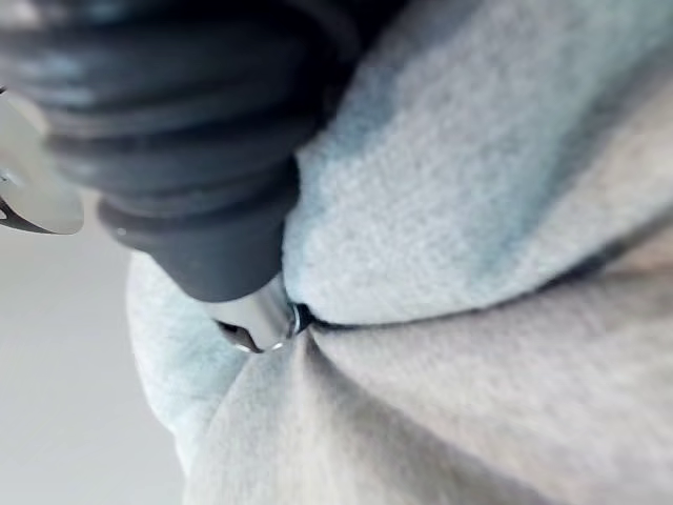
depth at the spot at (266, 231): 6.5 cm
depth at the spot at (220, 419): 10.2 cm
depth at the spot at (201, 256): 6.5 cm
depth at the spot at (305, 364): 8.3 cm
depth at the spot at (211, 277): 7.1 cm
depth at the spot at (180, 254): 6.5 cm
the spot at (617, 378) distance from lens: 4.1 cm
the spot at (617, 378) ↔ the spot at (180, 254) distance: 7.4 cm
